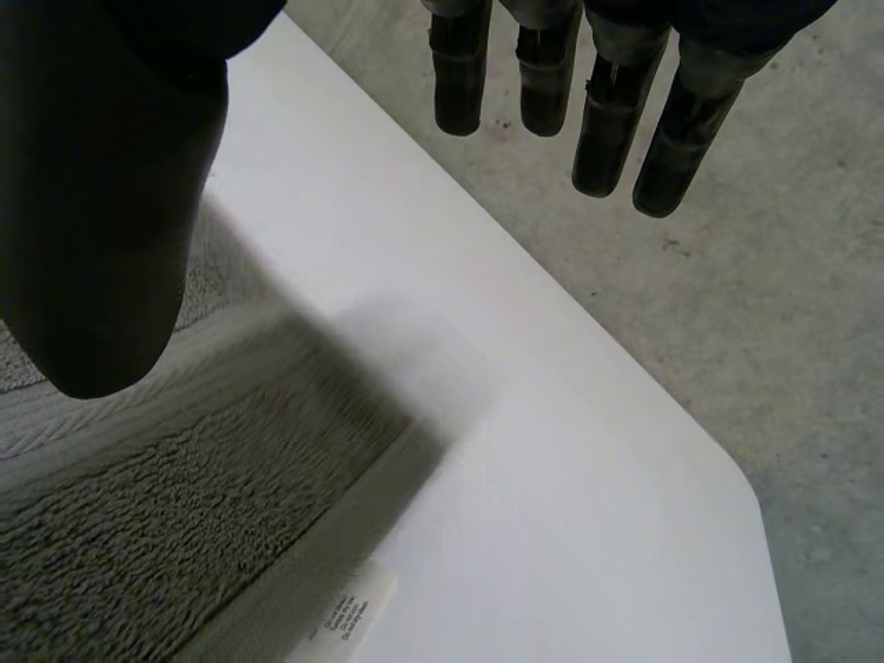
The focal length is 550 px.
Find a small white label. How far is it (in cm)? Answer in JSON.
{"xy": [336, 641], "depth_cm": 17.4}
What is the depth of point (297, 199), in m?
0.352
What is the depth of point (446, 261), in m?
0.429
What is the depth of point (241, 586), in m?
0.168
